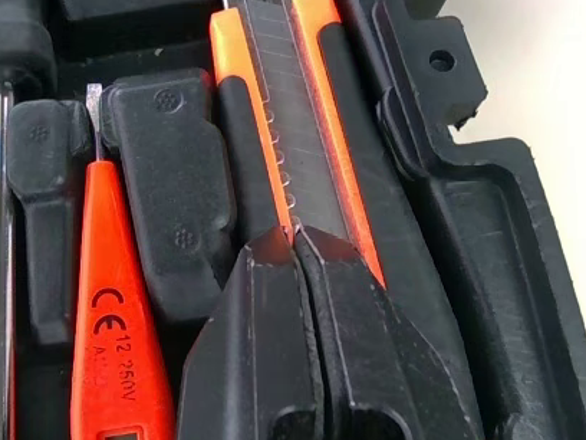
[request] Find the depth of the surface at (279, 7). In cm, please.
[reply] 12.1 cm
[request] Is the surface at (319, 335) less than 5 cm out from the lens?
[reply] No
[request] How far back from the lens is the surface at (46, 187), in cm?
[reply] 10.4 cm
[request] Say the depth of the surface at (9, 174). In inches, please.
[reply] 4.1 in
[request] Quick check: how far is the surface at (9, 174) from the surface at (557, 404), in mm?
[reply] 104 mm
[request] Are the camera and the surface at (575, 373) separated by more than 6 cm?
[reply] Yes
